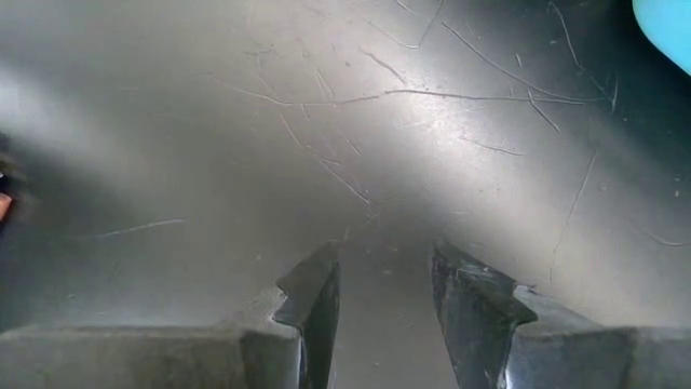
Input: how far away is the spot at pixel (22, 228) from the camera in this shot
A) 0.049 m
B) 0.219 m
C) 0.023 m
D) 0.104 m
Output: B) 0.219 m
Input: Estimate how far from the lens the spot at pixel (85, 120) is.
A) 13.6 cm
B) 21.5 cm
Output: B) 21.5 cm
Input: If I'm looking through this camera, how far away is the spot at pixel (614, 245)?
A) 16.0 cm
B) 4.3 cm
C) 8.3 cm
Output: A) 16.0 cm
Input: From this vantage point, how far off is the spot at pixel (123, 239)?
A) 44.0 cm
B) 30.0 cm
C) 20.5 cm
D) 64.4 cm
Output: C) 20.5 cm
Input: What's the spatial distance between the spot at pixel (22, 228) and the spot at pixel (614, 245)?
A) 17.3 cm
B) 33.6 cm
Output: B) 33.6 cm
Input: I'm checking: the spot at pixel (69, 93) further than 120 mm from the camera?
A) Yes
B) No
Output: A) Yes
